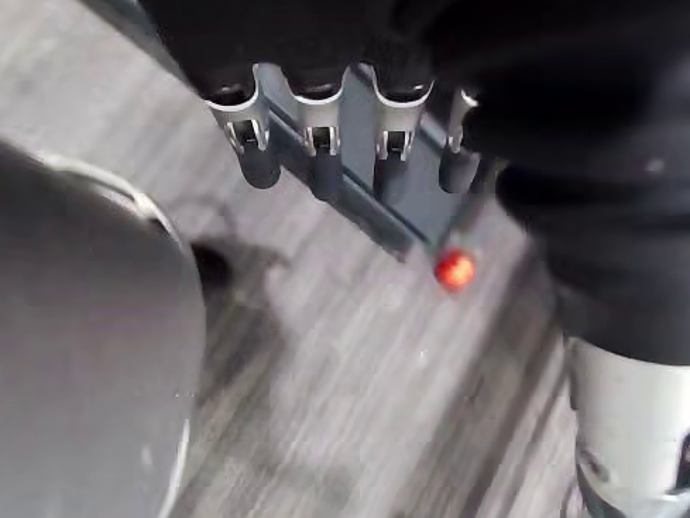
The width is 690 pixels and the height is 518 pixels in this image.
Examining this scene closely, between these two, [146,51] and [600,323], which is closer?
[600,323]

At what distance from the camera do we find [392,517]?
27.67 inches

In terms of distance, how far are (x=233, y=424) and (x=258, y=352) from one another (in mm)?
109

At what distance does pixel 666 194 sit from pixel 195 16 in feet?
0.26

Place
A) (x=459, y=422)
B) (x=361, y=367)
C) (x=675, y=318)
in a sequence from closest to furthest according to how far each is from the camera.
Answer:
(x=675, y=318)
(x=361, y=367)
(x=459, y=422)

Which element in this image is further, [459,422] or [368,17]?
[459,422]

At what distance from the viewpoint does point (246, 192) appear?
61.4cm

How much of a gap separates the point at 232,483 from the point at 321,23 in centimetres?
66.8

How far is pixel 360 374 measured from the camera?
684 millimetres

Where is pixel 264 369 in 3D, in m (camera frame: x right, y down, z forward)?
(-0.117, 0.163, 0.629)

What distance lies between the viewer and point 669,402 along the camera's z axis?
0.258 ft

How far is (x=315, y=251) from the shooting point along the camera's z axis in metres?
0.65

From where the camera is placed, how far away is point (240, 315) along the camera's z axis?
0.62 m

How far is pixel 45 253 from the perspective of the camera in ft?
0.46

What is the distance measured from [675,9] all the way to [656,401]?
7.0 cm

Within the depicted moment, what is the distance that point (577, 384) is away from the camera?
92 mm

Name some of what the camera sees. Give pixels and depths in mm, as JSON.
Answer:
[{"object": "small red light", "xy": [456, 270], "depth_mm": 717}]

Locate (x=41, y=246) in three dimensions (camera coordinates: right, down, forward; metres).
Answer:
(-0.093, -0.003, 0.141)
